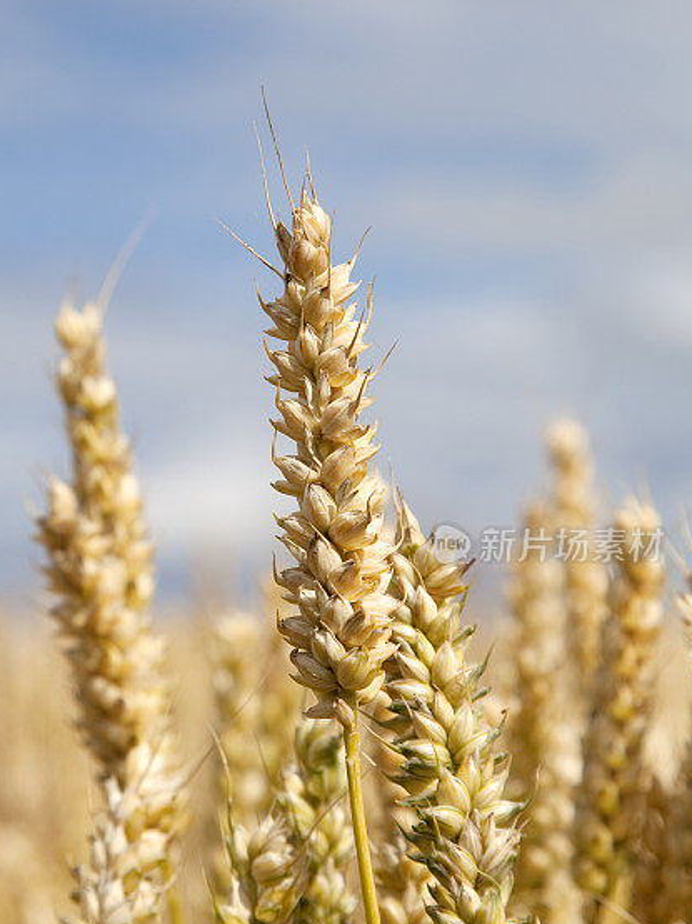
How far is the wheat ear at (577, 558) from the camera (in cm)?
81.7
